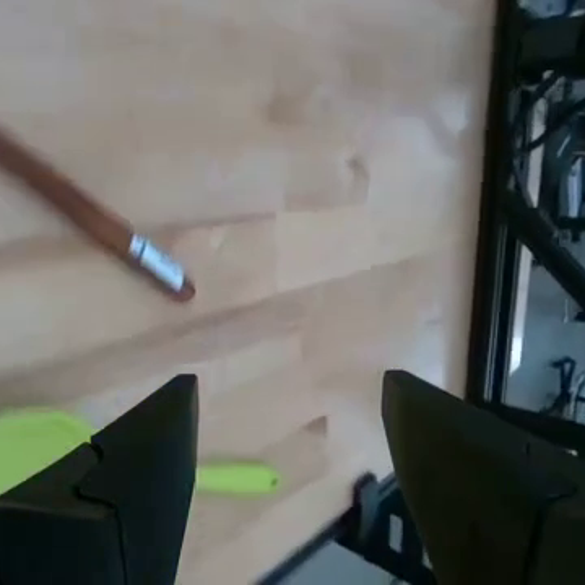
Input: is there a handle here
Answer yes or no.
Output: Yes.
